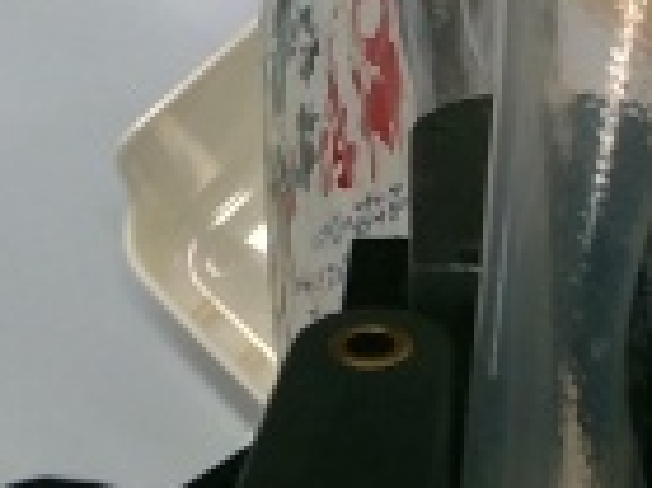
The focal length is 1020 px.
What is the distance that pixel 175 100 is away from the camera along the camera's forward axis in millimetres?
351

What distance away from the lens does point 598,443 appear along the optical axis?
0.243 feet

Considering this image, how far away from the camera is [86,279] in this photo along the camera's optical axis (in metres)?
0.416

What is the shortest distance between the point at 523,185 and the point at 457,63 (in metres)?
0.031

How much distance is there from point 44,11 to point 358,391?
41.4cm

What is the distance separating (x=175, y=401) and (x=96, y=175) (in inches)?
3.85

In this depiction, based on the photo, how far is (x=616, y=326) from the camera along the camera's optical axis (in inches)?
2.95

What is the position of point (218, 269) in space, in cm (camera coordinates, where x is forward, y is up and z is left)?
(41.1, -0.9, 4.1)

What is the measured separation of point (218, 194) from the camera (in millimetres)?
409

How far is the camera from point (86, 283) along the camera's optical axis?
16.33 inches

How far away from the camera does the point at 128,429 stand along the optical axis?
0.399 m

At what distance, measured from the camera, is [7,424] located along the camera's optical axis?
40.2 cm

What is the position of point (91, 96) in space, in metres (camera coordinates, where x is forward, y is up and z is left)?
(0.437, 0.063, 0.097)

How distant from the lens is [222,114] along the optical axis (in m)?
0.380

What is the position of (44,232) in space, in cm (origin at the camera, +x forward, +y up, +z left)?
(42.2, 0.6, 11.0)
